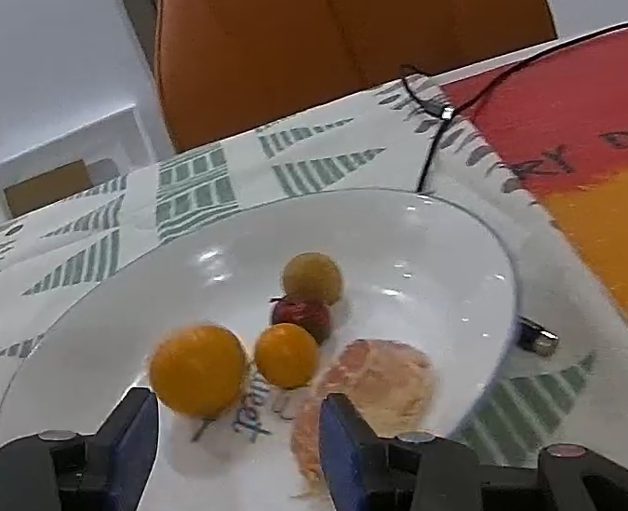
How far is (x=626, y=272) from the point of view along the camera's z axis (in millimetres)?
272

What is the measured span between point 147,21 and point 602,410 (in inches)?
63.42

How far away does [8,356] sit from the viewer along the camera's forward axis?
355 mm

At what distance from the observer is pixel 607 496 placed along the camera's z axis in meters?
0.082

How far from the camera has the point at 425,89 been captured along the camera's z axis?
505mm

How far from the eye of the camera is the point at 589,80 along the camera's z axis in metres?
0.456

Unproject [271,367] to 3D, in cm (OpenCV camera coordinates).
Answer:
(-1.5, 4.1, 25.3)

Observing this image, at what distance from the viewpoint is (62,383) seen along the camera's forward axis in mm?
275

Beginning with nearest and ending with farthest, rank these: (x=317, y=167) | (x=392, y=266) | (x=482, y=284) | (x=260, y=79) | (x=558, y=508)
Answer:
(x=558, y=508) → (x=482, y=284) → (x=392, y=266) → (x=317, y=167) → (x=260, y=79)

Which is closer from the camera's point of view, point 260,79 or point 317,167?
point 317,167

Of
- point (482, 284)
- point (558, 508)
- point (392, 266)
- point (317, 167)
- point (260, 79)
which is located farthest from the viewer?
point (260, 79)

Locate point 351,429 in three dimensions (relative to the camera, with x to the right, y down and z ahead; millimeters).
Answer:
(6, 28, 109)

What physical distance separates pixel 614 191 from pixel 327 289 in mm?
157

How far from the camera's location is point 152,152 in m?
1.727

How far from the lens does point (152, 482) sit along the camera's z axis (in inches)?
9.49

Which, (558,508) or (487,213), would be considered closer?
(558,508)

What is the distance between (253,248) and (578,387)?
0.544 ft

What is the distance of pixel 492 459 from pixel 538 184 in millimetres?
191

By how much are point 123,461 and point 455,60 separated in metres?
0.775

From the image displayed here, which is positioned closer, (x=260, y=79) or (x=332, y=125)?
(x=332, y=125)

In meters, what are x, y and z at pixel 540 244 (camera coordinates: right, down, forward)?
(0.095, -0.004, 0.280)

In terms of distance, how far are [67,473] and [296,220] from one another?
239 millimetres

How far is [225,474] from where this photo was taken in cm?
23.4
